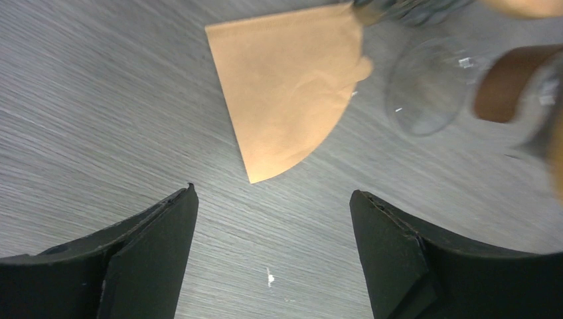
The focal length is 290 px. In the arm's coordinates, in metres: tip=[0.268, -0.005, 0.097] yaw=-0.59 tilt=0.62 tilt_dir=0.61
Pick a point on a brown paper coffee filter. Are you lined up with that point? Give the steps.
Brown paper coffee filter: pixel (292, 66)
Where the gripper would land if lowered vertically: (250, 152)
Gap right in the picture ≈ 0.032 m
Gap up in the picture ≈ 0.066 m
Picture right, in the arm's axes = (cos(yaw), sin(yaw)) = (cos(-0.59), sin(-0.59)) = (0.831, -0.556)
Picture up, in the arm's axes = (-sin(yaw), cos(yaw)) = (0.556, 0.831)
Move = gap right * picture right + gap up * picture up = 0.032 * (0.831, -0.556) + 0.066 * (0.556, 0.831) = (0.063, 0.037) m
Goal = tip + move = (0.268, -0.005) + (0.063, 0.037) = (0.331, 0.032) m
Distance to move = sqrt(0.063^2 + 0.037^2) = 0.073 m
Lined up (within 0.02 m)? 0.073 >= 0.02, so no
